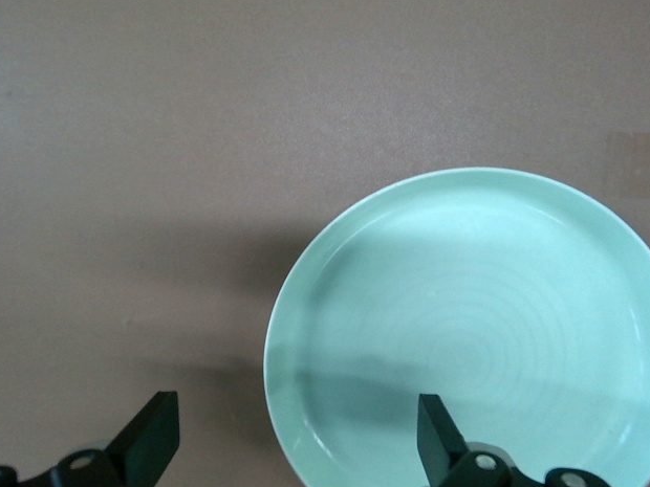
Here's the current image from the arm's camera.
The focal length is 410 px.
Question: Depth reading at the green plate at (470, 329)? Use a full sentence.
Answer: The distance between the lens and the green plate at (470, 329) is 0.192 m.

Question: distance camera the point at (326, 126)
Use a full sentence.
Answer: From the lens, the point at (326, 126) is about 0.189 m away.

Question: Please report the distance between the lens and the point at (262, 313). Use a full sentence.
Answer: The point at (262, 313) lies at roughly 0.201 m from the camera.

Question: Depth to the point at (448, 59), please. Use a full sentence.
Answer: The range from the camera to the point at (448, 59) is 0.182 m.

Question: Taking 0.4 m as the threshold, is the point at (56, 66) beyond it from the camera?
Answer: no

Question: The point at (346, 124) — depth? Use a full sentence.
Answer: The point at (346, 124) appears at a camera distance of 0.189 m.

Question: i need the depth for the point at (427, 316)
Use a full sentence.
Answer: By my estimate, the point at (427, 316) is 0.193 m from the camera.

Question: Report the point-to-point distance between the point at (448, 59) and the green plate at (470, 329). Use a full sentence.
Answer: The vector from the point at (448, 59) to the green plate at (470, 329) has a length of 0.125 m.

